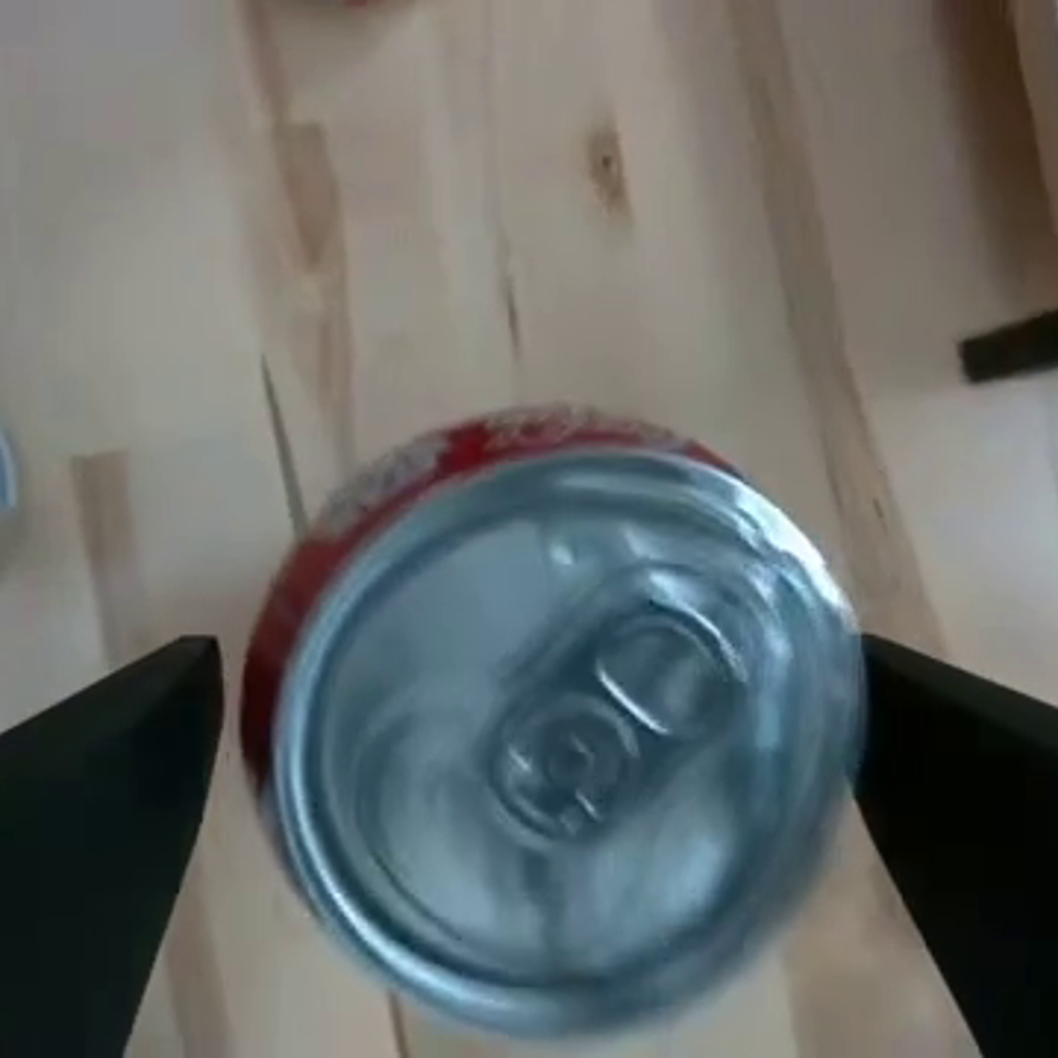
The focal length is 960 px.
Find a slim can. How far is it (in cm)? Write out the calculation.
Pixel: (556, 703)
Opposite edges: (317, 516), (779, 916)
Span in the image = sqrt((779 - 317)^2 + (916 - 516)^2) = 611 px
True span ≈ 5.9 cm
Depth = focal length * true span / span in the image = 960 * 5.9 / 611 = 9.3 cm
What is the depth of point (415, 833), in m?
0.09
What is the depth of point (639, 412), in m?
0.21
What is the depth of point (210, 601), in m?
0.20
